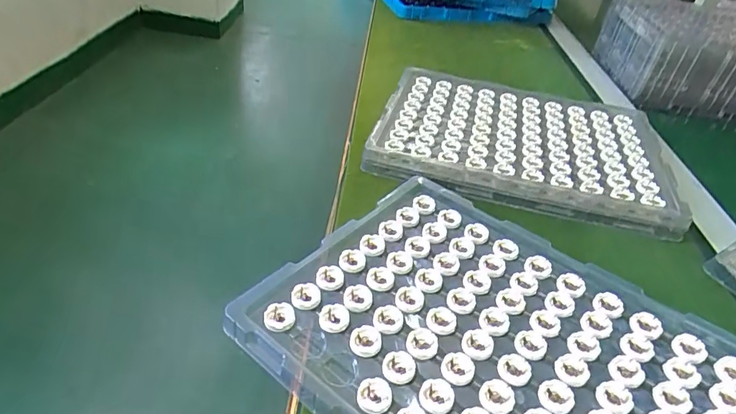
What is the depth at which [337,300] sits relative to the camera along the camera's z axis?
37.6 centimetres

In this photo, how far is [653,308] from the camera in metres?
0.39

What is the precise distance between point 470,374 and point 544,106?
1.449 feet

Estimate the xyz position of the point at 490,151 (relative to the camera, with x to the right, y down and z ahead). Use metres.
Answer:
(0.144, -0.065, 0.550)

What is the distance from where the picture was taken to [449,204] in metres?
0.48

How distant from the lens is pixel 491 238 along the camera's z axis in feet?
1.47

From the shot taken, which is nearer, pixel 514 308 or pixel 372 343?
pixel 372 343

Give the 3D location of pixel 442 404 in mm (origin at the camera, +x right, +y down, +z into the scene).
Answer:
(50, 131, 314)

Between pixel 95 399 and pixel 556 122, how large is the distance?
130.1 cm

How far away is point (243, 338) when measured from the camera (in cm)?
34.1

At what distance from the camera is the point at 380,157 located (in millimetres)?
523

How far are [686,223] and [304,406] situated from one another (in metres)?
0.42

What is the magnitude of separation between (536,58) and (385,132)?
0.56 m

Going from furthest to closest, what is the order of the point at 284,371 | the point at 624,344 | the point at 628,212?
the point at 628,212 > the point at 624,344 > the point at 284,371

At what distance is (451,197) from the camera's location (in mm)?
490

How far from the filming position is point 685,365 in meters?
0.35

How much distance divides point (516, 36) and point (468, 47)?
0.476 ft

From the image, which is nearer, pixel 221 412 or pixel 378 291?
pixel 378 291

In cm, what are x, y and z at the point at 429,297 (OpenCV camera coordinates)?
(5.1, 7.5, 38.9)

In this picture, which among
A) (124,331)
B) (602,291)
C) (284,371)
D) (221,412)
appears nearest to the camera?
(284,371)

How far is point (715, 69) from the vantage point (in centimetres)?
72.7

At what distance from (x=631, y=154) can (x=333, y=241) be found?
0.40 m

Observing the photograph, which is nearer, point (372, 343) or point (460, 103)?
point (372, 343)
